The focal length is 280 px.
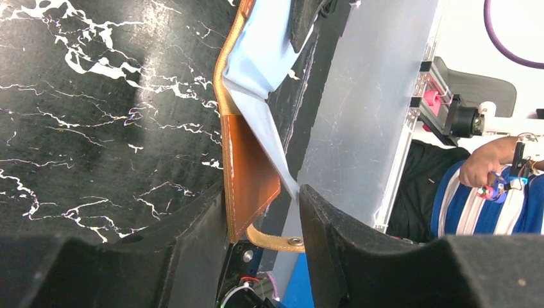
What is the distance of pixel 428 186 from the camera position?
976 millimetres

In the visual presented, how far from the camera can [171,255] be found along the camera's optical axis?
6.2 cm

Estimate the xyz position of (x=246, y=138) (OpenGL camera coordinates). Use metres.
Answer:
(-0.010, 0.009, -0.134)

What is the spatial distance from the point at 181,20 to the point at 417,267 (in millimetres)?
347

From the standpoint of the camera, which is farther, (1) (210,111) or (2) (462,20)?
(2) (462,20)

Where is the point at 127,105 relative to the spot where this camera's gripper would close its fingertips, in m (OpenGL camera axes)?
(-0.145, 0.072, -0.144)

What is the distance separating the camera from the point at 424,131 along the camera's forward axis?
1.001 meters

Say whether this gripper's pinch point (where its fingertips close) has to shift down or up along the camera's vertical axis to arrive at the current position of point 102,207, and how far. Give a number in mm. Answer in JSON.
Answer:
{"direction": "down", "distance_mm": 37}

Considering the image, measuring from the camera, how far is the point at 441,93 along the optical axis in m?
0.878

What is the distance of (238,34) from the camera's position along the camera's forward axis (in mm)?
113

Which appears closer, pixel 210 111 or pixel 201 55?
pixel 201 55

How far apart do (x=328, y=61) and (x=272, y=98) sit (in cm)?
15.0

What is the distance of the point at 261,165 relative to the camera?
156 mm

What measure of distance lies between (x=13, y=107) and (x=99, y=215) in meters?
0.126

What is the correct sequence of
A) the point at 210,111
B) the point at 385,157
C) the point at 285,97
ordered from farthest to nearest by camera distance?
the point at 385,157 → the point at 285,97 → the point at 210,111

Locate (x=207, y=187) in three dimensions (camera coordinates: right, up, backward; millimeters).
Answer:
(-81, -41, -378)

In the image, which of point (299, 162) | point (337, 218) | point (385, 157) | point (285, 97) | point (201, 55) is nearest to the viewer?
point (337, 218)

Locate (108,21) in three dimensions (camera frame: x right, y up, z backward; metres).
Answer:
(-0.155, 0.132, -0.268)

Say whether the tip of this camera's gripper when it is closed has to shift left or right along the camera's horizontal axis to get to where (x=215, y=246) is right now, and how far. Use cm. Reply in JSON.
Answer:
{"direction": "left", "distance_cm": 1.8}

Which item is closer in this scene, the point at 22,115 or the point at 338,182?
the point at 22,115

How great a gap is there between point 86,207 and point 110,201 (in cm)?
2.3

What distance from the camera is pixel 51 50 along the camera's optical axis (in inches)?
9.59

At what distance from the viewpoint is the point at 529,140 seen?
79.1 cm

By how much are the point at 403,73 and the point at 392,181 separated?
0.978ft

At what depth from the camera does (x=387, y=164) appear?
0.753 metres

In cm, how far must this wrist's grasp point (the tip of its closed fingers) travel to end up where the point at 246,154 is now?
2.4

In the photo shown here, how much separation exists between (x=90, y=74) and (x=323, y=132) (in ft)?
1.256
